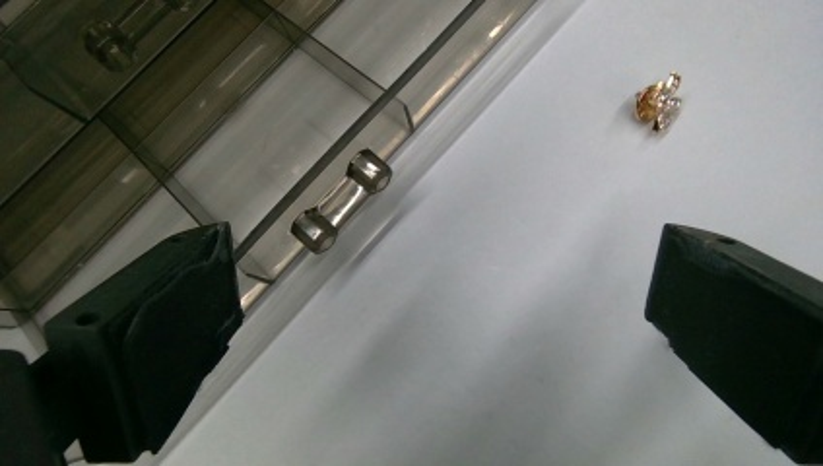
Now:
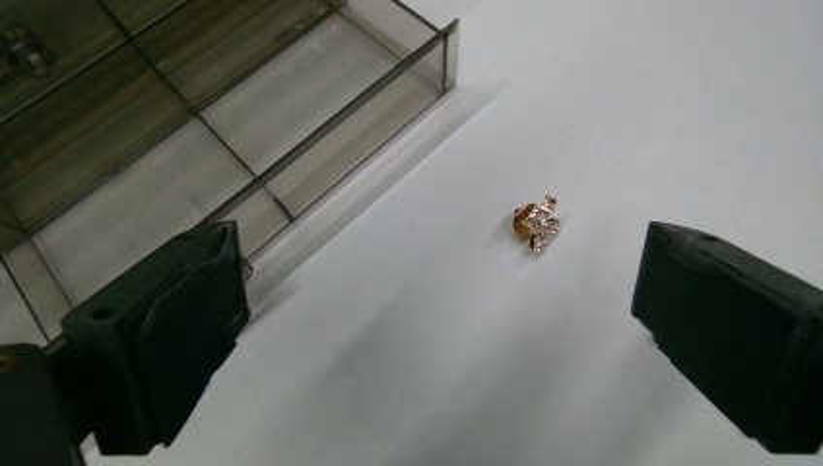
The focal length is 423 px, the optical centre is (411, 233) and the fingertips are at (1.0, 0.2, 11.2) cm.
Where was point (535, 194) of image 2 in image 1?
[656, 75]
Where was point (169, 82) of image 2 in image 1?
[277, 10]
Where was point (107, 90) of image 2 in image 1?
[219, 28]
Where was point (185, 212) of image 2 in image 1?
[307, 136]
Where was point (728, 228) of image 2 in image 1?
out of view
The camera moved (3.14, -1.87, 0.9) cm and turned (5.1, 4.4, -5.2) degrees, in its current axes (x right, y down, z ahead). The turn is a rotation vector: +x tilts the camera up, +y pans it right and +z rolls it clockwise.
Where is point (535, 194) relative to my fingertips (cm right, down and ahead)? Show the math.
Same point in image 1: (656, 75)
Lens distortion: small
Corrected for the turn = (656, 75) rotated by (-5.1, -4.4, 5.2) degrees = (619, 142)
Shift in x = 619 - 535 = 84 px
Pixels from centre = 619 - 411 = 208 px
Depth = (focal length × move right - pixels from centre × move ahead) / shift = (423 × 3.14 - 208 × 0.9) / 84 = (1328.22 - 187.2) / 84 = 1141.02 / 84 = 13.6 cm
Right of the camera = (x - centre x) × depth / focal length = (535 - 411) × 13.6 / 423 = 4.0 cm
Down from the camera = (y - centre y) × depth / focal length = (194 - 233) × 13.6 / 423 = -1.3 cm
Offset = (right, down, depth) - fingertips = (4.0, -1.3, 13.6) - (1.0, 0.2, 11.2) = (3.0, -1.5, 2.4) cm
Between the fingers? no
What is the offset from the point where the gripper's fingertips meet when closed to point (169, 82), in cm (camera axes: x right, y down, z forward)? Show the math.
Same point in image 1: (277, 10)
Lens distortion: small
Corrected for the turn = (277, 10) rotated by (-5.1, -4.4, 5.2) degrees = (266, 39)
Shift in x = 266 - 169 = 97 px
Pixels from centre = 266 - 411 = -145 px
Depth = (focal length × move right - pixels from centre × move ahead) / shift = (423 × 3.14 - (-145) × 0.9) / 97 = (1328.22 - (-130.5)) / 97 = 1458.72 / 97 = 15.0 cm
Right of the camera = (x - centre x) × depth / focal length = (169 - 411) × 15.0 / 423 = -8.6 cm
Down from the camera = (y - centre y) × depth / focal length = (82 - 233) × 15.0 / 423 = -5.4 cm
Offset = (right, down, depth) - fingertips = (-8.6, -5.4, 15.0) - (1.0, 0.2, 11.2) = (-9.6, -5.6, 3.8) cm
Between the fingers? no
